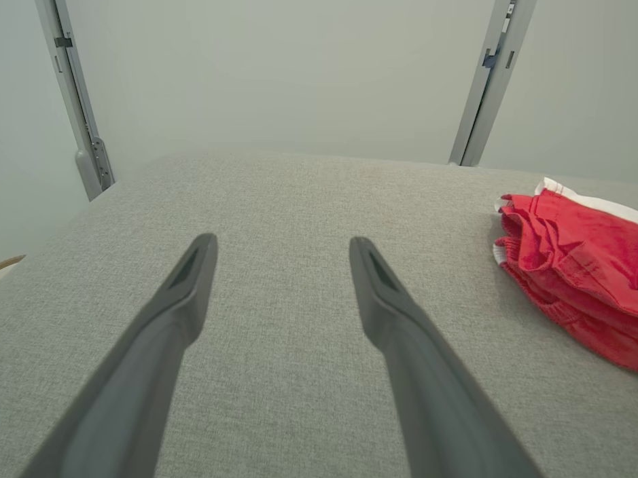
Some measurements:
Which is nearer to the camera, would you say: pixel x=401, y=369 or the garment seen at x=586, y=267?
Going with pixel x=401, y=369.

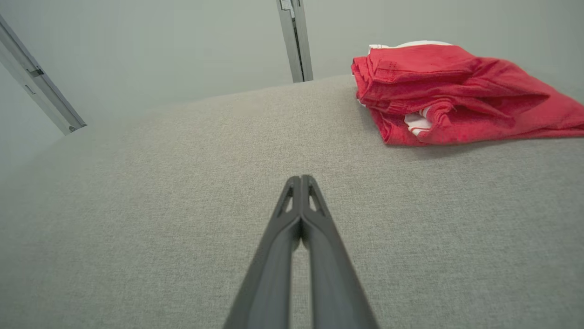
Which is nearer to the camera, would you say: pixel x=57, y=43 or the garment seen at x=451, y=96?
Going with the garment seen at x=451, y=96.

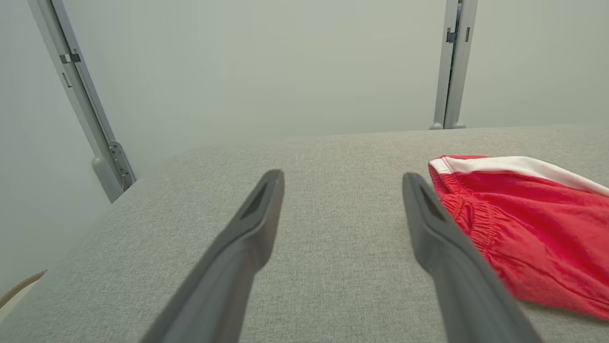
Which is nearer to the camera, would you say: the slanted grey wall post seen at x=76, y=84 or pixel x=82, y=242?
Going with pixel x=82, y=242.

